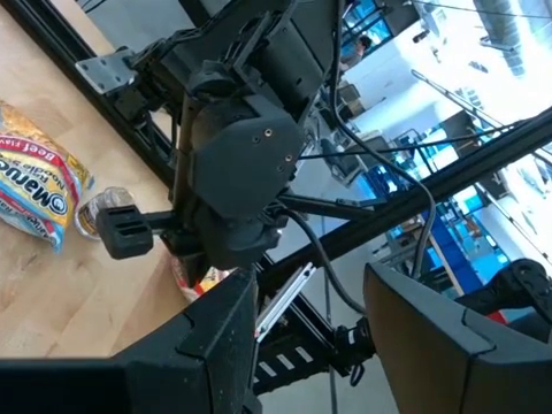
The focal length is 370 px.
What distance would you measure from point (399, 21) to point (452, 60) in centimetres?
76.9

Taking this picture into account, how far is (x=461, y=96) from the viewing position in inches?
174.62

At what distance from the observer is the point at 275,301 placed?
0.591 m

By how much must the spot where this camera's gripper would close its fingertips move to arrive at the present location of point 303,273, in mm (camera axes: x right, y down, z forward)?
(35, 89, 504)

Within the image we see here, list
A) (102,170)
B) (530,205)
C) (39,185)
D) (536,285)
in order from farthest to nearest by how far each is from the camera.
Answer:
(530,205)
(536,285)
(102,170)
(39,185)

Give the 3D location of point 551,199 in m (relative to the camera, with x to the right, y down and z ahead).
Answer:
(3.028, -0.082, 4.080)

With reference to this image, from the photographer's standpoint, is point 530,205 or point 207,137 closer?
point 207,137

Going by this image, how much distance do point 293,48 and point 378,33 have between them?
4797 millimetres

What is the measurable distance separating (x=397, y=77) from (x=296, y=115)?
4.790 m

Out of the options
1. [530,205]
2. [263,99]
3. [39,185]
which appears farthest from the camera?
[530,205]

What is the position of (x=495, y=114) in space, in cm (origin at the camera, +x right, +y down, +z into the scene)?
(251.3, -106.2, 427.1)

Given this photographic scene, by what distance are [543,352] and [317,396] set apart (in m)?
2.545

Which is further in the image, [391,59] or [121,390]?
[391,59]

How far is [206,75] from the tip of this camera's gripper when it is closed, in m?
0.193

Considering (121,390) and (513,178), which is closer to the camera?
(121,390)

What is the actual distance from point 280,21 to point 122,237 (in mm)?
201

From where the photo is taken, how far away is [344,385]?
2.704 m

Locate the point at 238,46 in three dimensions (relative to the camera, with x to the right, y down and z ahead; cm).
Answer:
(-2.7, -11.7, 27.3)

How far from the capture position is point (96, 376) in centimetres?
3.5

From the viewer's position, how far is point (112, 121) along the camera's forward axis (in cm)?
52.6

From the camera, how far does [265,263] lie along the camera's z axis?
674 millimetres

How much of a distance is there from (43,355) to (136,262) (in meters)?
0.152

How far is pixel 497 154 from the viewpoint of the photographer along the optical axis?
0.523 meters

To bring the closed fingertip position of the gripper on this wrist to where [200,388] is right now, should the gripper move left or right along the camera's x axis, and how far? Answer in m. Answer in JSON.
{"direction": "left", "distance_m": 0.020}

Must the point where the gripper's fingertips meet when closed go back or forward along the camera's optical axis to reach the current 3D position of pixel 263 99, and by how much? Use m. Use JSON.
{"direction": "forward", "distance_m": 0.141}

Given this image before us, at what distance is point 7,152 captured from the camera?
0.325 meters

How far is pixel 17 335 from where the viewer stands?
11.29 inches
